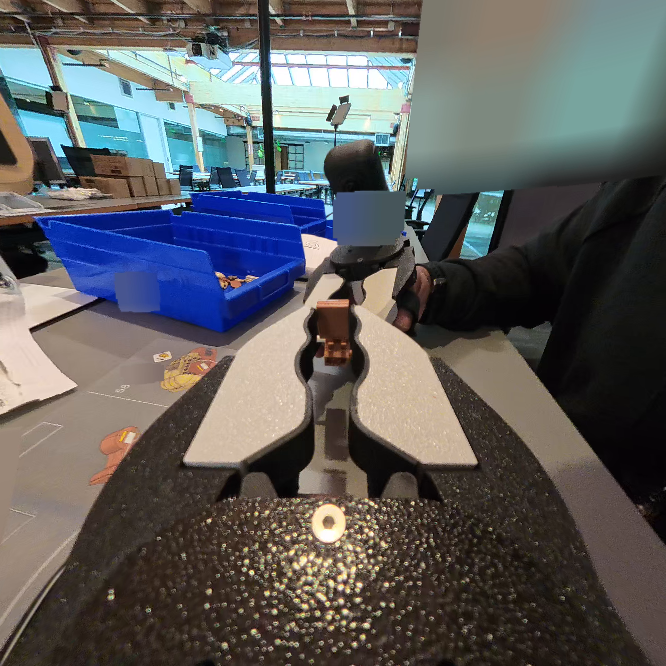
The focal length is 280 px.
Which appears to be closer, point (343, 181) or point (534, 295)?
point (343, 181)

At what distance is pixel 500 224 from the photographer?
33.67 inches

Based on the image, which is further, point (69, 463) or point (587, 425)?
point (587, 425)

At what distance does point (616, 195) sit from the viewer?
26.4cm

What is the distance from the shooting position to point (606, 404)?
0.231 metres

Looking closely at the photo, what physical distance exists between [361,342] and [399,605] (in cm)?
7.0

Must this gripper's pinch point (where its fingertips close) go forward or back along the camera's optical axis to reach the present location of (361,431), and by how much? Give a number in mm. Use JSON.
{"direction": "back", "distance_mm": 73}

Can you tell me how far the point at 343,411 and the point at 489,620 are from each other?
0.207 m

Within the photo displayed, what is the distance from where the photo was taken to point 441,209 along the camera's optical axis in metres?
1.167

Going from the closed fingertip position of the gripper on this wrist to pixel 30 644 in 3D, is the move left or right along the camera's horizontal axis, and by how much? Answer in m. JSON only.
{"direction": "left", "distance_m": 0.043}

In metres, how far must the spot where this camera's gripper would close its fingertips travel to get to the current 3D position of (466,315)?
0.280

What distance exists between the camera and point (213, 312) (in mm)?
328

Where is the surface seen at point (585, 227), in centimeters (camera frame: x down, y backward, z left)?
(-11.5, -30.4, -27.4)

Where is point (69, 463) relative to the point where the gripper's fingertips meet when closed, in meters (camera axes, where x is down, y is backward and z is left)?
(0.097, -0.041, 0.172)

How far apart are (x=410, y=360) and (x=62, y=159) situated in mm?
5427

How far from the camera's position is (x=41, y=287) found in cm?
42.6

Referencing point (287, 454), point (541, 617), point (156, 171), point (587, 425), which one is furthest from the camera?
point (156, 171)

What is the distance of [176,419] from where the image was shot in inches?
2.82

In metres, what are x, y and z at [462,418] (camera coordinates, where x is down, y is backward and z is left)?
(0.022, -0.073, -0.034)

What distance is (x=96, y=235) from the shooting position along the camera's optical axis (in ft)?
1.091

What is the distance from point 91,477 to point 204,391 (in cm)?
16.7

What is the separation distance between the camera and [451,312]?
35.9 cm

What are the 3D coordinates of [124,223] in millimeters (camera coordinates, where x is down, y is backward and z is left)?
(-180, -462, 345)

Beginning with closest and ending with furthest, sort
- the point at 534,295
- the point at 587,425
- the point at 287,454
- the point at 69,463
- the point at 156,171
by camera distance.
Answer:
the point at 287,454, the point at 69,463, the point at 587,425, the point at 534,295, the point at 156,171

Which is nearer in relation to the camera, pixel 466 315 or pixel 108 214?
pixel 466 315

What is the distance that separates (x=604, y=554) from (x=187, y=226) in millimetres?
654

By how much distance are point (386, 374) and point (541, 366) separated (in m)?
0.318
